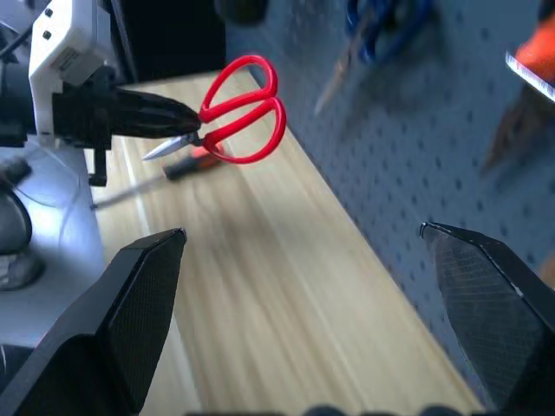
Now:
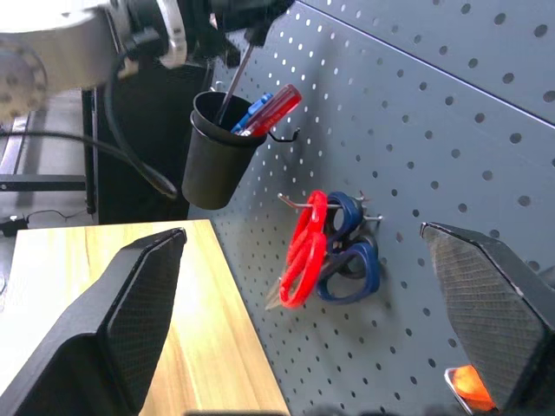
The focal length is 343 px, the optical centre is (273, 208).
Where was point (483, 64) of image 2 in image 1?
out of view
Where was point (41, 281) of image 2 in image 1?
hidden
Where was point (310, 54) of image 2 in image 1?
out of view
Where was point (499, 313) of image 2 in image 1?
on the gripper
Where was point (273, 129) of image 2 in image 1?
out of view
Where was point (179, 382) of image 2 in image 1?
[244, 200]
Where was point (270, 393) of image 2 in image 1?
[329, 204]
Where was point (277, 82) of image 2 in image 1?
out of view
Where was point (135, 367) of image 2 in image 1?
on the gripper
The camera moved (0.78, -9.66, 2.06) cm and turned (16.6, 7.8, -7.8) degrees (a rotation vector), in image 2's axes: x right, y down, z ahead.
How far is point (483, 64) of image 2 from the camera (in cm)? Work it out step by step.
Same point in image 1: out of view, so can't triangulate
Depth ≈ 19.4 cm
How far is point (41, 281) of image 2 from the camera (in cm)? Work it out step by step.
Same point in image 1: hidden, so can't triangulate
Depth ≈ 44.9 cm
